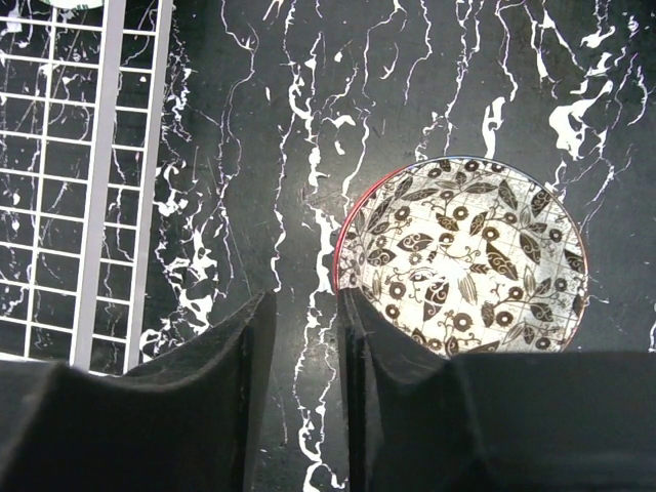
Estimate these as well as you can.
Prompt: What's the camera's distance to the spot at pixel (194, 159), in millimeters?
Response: 315 mm

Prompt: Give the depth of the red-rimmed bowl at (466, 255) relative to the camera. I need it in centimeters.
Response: 24.8 cm

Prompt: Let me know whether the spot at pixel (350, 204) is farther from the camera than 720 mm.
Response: No

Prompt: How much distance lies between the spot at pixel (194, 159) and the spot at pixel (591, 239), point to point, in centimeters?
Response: 30.2 cm

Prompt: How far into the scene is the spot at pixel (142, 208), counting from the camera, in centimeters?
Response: 26.2 cm

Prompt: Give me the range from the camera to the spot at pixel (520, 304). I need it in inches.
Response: 8.9 in

